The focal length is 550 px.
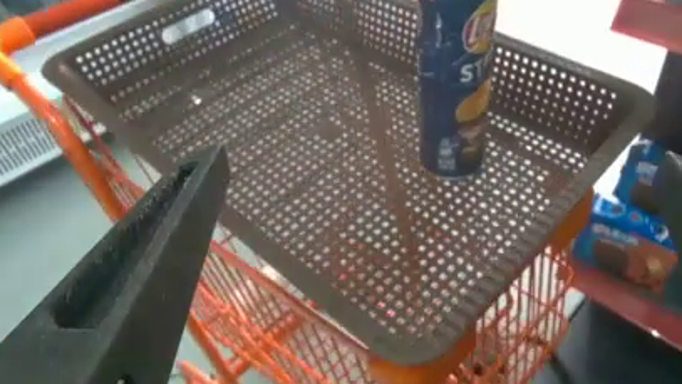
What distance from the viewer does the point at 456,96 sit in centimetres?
46.9

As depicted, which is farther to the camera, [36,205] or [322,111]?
[36,205]

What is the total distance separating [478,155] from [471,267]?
11.2cm

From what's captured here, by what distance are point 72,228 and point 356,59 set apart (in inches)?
46.11

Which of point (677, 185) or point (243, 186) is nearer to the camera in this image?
point (677, 185)

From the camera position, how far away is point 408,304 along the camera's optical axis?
0.464 meters

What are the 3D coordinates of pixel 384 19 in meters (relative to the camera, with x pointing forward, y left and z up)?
(0.662, -0.053, 0.204)

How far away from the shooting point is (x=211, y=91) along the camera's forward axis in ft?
2.236

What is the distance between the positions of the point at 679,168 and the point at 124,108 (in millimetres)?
632

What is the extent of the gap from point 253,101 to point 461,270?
0.325 metres

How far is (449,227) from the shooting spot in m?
0.511

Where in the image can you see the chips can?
(458, 76)

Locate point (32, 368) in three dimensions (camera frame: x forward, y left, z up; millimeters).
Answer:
(78, 41, -24)

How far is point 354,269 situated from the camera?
496 mm

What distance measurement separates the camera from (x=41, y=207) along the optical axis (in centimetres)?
163.5

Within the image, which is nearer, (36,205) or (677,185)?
(677,185)

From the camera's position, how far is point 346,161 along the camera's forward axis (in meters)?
0.584

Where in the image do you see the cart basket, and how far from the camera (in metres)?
(263, 126), 0.633 metres

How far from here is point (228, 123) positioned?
642 millimetres
